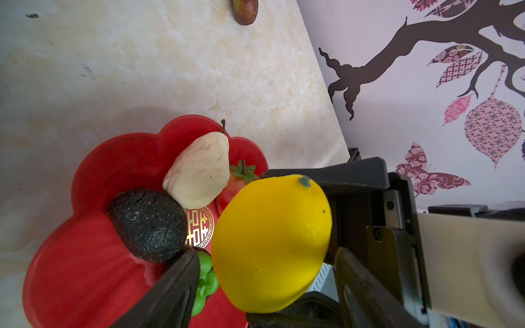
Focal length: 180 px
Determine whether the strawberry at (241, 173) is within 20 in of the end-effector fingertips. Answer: Yes.
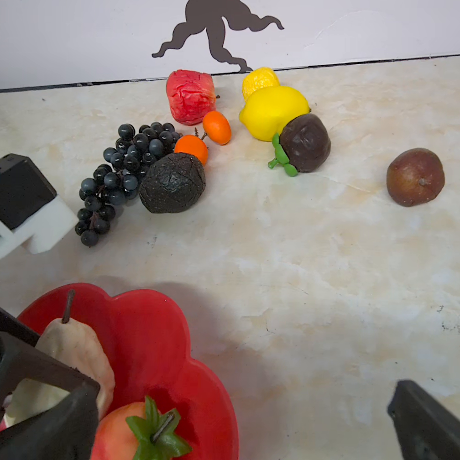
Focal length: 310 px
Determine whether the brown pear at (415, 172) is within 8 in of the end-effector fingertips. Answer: No.
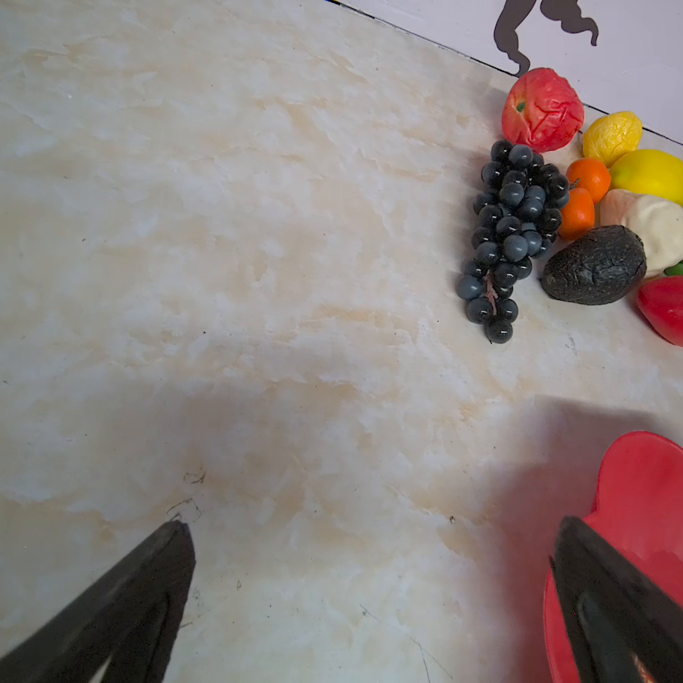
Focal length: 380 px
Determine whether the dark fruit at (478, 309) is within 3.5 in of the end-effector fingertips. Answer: No.
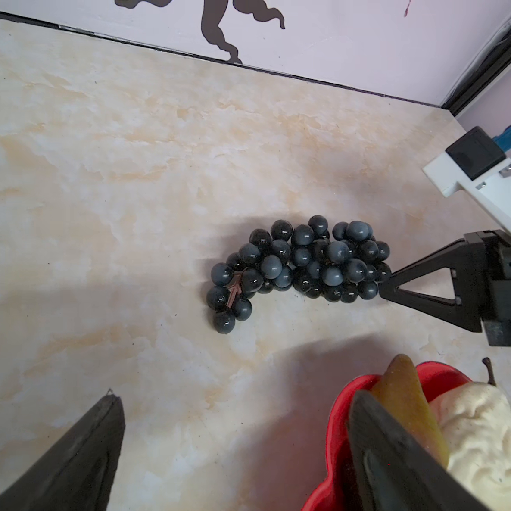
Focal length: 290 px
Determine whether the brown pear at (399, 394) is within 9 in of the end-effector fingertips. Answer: Yes.
